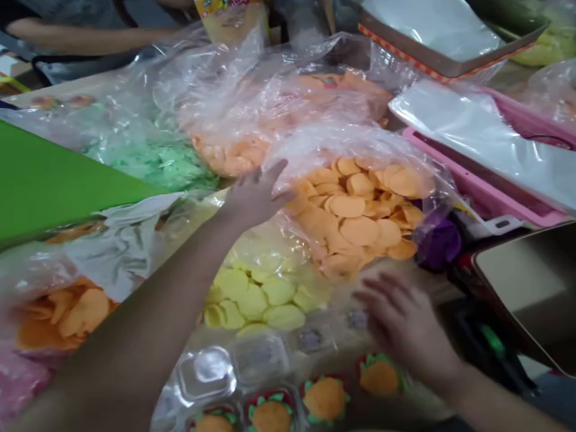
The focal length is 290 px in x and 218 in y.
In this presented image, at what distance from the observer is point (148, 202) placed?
486 millimetres

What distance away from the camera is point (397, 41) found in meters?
0.418

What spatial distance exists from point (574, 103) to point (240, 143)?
0.715 metres

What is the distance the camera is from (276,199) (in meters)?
0.428

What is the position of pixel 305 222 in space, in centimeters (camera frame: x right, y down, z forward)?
(2.9, 1.1, 46.9)

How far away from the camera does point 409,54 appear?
418 millimetres

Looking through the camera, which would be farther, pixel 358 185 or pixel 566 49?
pixel 566 49

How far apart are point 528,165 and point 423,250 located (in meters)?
0.251

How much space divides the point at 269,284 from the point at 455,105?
1.697ft

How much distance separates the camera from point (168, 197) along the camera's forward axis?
500 mm

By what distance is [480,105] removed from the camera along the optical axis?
424mm

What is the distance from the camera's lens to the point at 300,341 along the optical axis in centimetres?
54.3

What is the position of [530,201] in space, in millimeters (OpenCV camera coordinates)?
(361, -26, 385)

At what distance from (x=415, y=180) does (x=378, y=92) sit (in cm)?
26.6

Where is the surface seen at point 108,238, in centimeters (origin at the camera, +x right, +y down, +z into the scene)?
(-25.4, 3.7, 46.5)

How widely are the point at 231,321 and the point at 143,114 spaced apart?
0.568 metres

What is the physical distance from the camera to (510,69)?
590 millimetres

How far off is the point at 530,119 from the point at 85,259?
75.8cm

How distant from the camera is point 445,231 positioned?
19.53 inches
